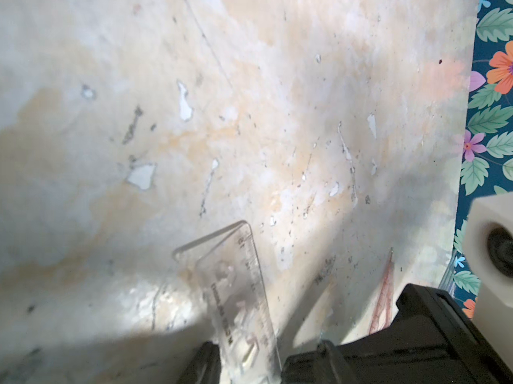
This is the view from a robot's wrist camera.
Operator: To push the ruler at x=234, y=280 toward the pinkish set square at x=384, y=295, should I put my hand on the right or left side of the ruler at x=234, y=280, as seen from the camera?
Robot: Left.
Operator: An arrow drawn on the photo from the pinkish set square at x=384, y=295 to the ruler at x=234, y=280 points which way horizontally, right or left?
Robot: Left.
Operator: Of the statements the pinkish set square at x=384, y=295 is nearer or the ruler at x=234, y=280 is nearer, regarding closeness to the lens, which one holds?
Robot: The ruler is nearer.
